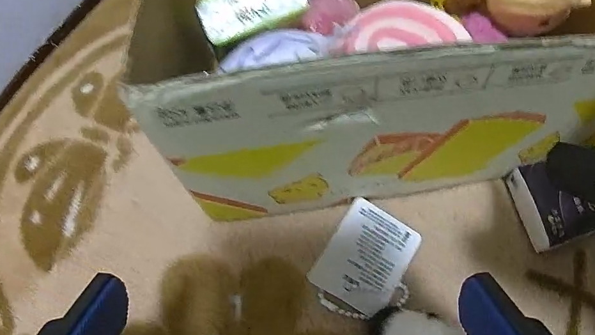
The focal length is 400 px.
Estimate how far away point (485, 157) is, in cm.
17.7
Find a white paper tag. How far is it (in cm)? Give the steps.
Pixel: (367, 257)
Opposite edges: (332, 238), (400, 280)
Apparent size = √((400 - 332)² + (280 - 238)²) = 80 px
Actual size ≈ 4.0 cm
Depth = focal length · actual size / apparent size = 400 · 4.0 / 80 = 20.0 cm
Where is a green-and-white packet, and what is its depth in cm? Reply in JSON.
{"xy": [252, 11], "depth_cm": 18.5}
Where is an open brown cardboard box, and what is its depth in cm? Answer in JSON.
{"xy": [402, 142], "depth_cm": 15.5}
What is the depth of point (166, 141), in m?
0.14
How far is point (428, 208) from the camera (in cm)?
19.9
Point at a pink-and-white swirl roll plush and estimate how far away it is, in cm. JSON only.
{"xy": [402, 34], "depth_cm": 16.8}
